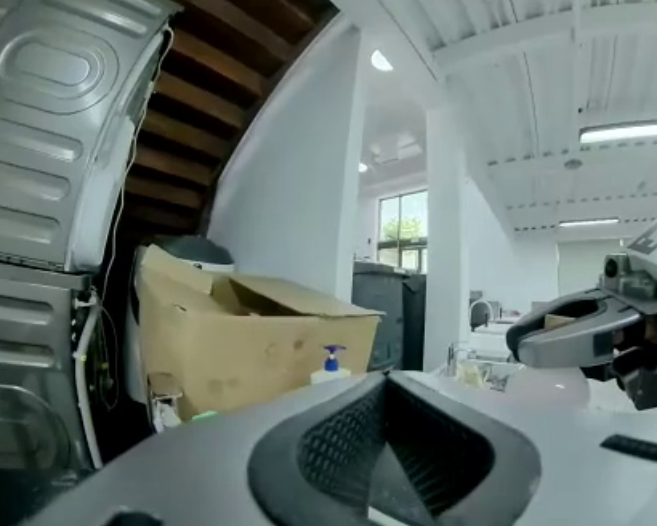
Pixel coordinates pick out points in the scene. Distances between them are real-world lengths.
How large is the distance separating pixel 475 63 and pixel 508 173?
2.002m

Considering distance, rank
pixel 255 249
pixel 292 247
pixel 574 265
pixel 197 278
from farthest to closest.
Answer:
pixel 574 265
pixel 255 249
pixel 292 247
pixel 197 278

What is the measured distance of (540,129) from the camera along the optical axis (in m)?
1.751

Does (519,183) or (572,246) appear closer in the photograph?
(519,183)

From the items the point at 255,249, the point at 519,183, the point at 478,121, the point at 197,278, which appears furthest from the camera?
the point at 519,183

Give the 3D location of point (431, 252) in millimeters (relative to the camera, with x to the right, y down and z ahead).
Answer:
(705, -72, 1554)

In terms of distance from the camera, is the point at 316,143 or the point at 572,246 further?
the point at 572,246

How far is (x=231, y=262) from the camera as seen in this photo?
1428 mm

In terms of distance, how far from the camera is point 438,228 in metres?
1.541

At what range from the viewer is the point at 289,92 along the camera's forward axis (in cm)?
158.7

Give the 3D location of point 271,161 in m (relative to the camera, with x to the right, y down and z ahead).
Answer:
(-0.386, -0.660, 1.532)

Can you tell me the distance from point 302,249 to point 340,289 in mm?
295

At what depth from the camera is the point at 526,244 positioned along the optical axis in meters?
5.038

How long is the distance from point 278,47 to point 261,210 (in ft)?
3.474

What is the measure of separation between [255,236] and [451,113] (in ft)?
5.607

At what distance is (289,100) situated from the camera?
1.554m

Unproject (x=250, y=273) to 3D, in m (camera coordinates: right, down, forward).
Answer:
(-0.478, 0.064, 1.494)

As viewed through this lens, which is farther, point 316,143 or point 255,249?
point 255,249

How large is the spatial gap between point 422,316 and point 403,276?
0.536 meters

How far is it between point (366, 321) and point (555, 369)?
0.559 metres

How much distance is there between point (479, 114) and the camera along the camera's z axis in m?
1.865

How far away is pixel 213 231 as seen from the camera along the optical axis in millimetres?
2164

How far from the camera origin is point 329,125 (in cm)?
114.0
